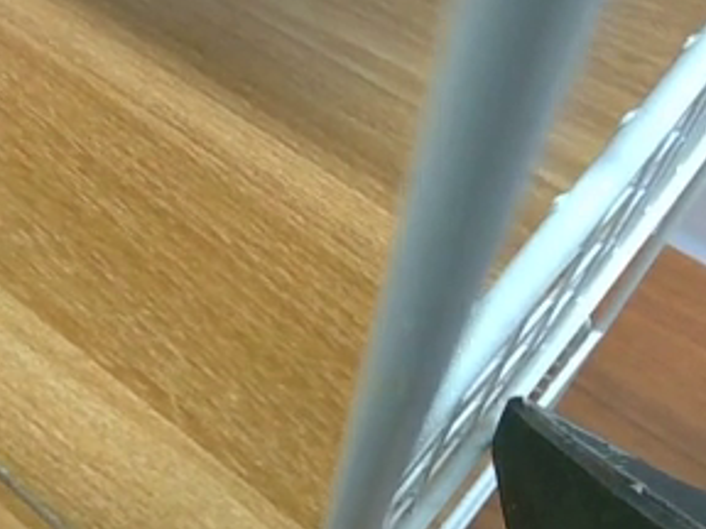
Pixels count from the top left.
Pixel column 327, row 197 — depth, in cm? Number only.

16.8

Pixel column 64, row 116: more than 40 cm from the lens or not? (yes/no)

no

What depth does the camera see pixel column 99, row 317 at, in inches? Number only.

6.0

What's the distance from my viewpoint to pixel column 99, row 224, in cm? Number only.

16.3

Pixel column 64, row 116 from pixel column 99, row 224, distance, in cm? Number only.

2.6

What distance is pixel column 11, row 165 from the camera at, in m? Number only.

0.168

